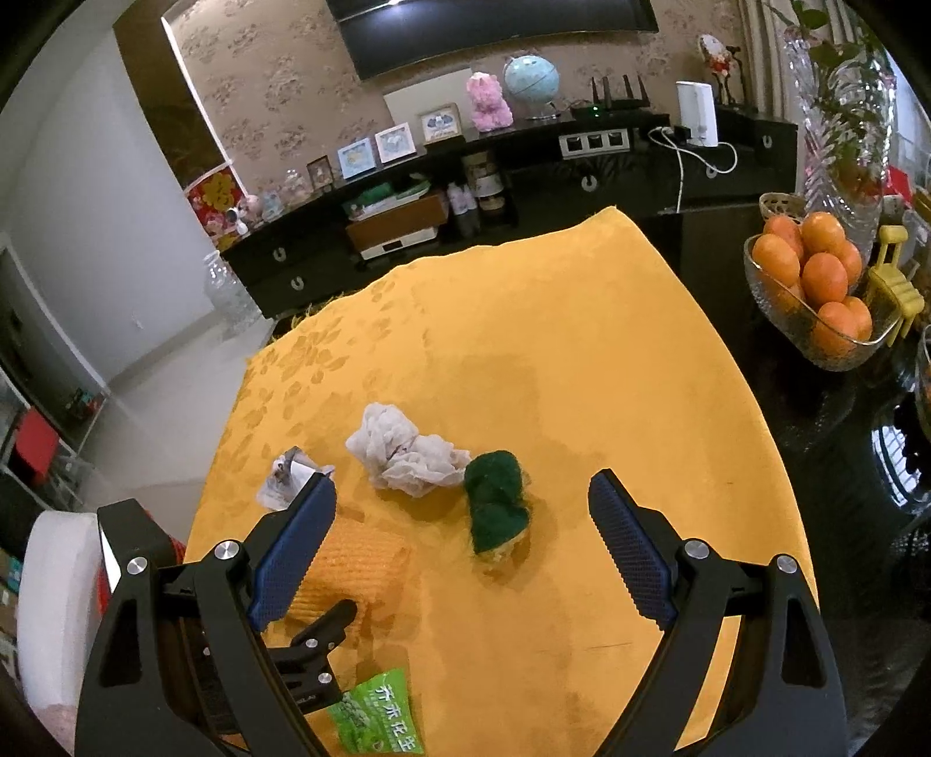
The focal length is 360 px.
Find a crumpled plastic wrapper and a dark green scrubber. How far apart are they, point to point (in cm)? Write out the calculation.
Crumpled plastic wrapper: pixel (288, 475), depth ≈ 24.3 cm
Dark green scrubber: pixel (495, 495), depth ≈ 19.2 cm
Difference across the image ≈ 15.0 cm
Depth difference = 24.3 - 19.2 = 5.1 cm
Distance = √(difference across the image² + depth difference²) = √(15.0² + 5.1²) = 15.8 cm
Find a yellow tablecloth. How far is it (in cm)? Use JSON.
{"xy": [582, 361], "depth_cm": 27.8}
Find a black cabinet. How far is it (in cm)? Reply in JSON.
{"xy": [524, 175], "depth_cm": 95.4}
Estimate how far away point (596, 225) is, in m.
0.426
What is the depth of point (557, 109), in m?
1.009
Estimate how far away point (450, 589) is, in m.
0.191
